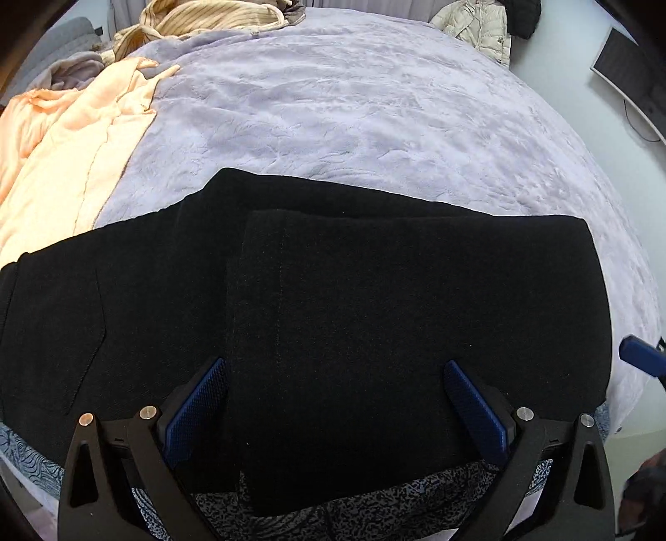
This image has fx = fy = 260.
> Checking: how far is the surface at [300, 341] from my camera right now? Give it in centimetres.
Approx. 10.4 centimetres
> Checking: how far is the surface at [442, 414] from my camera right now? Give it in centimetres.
Approx. 9.6 centimetres
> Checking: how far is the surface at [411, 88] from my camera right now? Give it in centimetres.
Approx. 25.9 centimetres
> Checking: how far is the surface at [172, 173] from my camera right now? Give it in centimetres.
Approx. 16.9 centimetres
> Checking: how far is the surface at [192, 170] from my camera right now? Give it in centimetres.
Approx. 17.0 centimetres
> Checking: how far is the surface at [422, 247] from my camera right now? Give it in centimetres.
Approx. 12.2 centimetres
